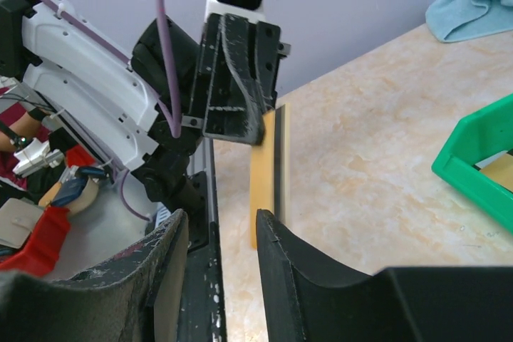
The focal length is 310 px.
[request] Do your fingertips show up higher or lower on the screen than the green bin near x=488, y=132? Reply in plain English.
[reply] The fingertips are lower in the photo.
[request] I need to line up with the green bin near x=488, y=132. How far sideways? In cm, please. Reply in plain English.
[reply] Around 29.0 cm right.
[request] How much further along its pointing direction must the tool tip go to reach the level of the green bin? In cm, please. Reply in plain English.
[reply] Approximately 17.2 cm.
